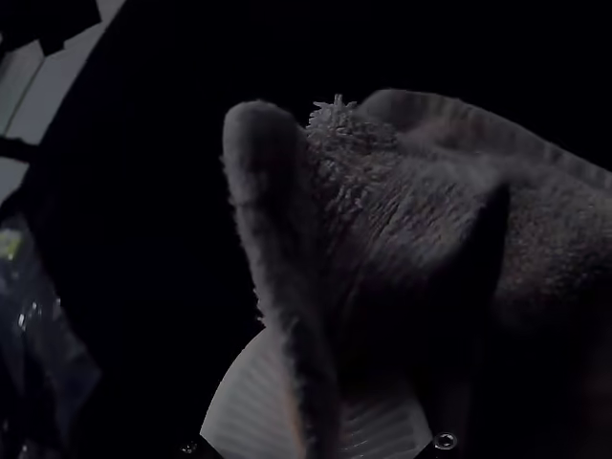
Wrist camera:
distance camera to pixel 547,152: 18.3 centimeters.
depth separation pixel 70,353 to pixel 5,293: 6.8 centimeters.
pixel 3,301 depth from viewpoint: 41.5 centimeters.
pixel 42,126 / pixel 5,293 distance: 23.9 centimeters.
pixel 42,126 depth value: 55.7 centimeters.
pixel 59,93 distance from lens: 56.2 centimeters.
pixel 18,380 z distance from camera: 35.7 centimeters.
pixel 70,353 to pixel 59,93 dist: 36.7 centimeters.
